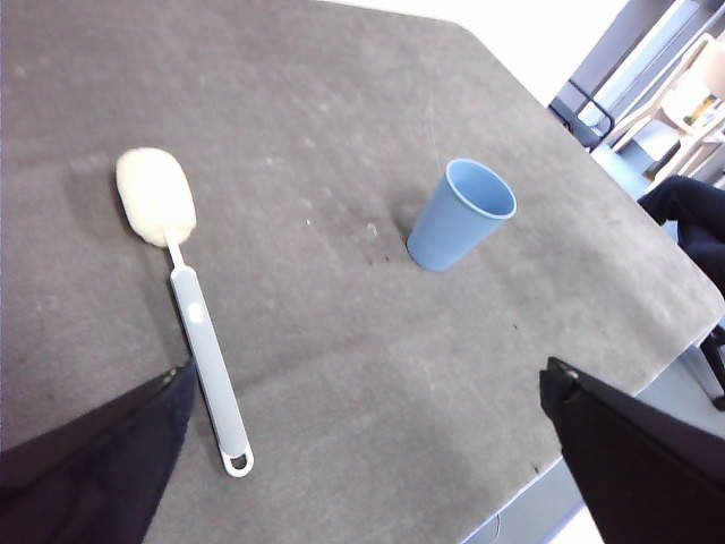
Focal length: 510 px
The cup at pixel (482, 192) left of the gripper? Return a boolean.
false
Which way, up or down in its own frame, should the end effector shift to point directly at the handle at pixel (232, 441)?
down
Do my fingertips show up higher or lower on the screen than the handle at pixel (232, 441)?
higher
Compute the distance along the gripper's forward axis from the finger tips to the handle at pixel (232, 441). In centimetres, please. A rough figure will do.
17
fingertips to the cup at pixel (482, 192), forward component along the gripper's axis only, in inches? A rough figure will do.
16
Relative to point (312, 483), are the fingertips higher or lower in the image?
higher
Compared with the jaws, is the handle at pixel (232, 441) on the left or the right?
left
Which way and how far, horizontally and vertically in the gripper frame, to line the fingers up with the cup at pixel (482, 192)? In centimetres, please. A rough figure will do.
right 12, down 4
